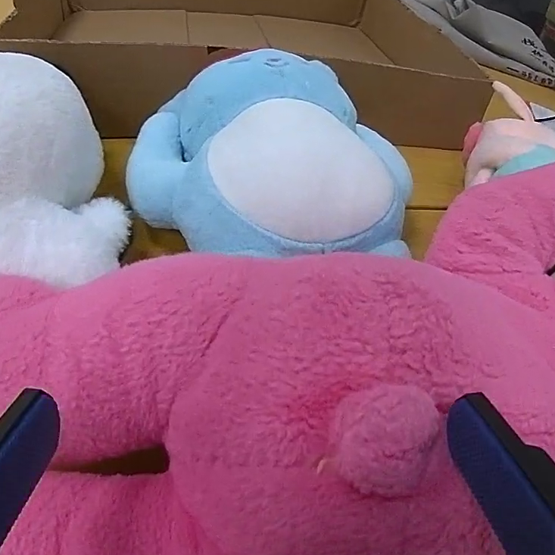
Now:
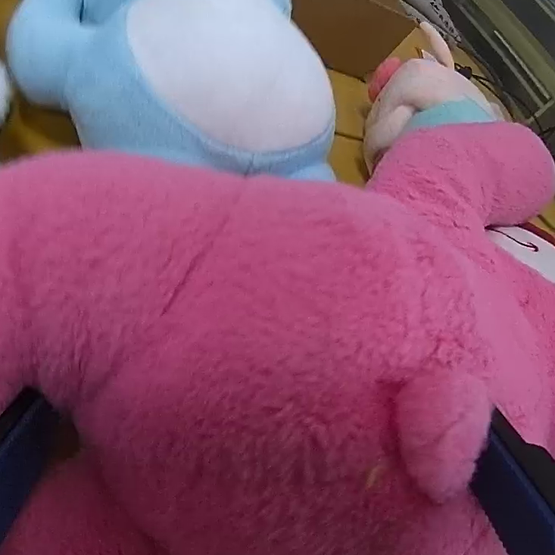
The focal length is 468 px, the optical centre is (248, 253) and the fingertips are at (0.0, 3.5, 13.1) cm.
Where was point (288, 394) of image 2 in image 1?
[257, 398]
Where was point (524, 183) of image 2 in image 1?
out of view
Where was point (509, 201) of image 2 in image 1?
out of view
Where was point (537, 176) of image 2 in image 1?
out of view
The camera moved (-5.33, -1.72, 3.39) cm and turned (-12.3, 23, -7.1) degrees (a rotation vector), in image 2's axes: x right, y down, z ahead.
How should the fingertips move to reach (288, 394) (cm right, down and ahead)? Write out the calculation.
Match in image 1: (257, 398)
Lens distortion: small
With the camera's turn undone = (257, 398) rotated by (12.3, -23, 7.1) degrees = (51, 287)
Disparity in x = 51 - 288 = -237 px
Pixels from centre = 51 - 248 = -197 px
Depth = (focal length * move right - pixels from centre * move ahead) / disparity = (468 * (-5.33) - (-197) * 3.39) / (-237) = (-2494.44 - (-667.83)) / (-237) = -1826.61 / (-237) = 7.7 cm
Right of the camera = (x - centre x) * depth / focal length = (288 - 248) * 7.7 / 468 = 0.7 cm
Down from the camera = (y - centre y) * depth / focal length = (394 - 253) * 7.7 / 468 = 2.3 cm
From the fingertips = (right, down, depth) - fingertips = (0.7, 2.3, 7.7) - (0.0, 3.5, 13.1) = (0.7, -1.2, -5.4) cm
Would the fingertips close on that exact spot? no
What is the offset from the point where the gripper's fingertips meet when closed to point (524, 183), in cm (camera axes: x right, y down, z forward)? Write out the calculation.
Match in image 1: out of view, so can't triangulate
Depth: about 21.5 cm
Right of the camera: about 14.7 cm
Down from the camera: about -3.7 cm
From the fingertips = (right, down, depth) - fingertips = (14.7, -3.7, 21.5) - (0.0, 3.5, 13.1) = (14.7, -7.2, 8.4) cm
Would the fingertips close on that exact spot? no
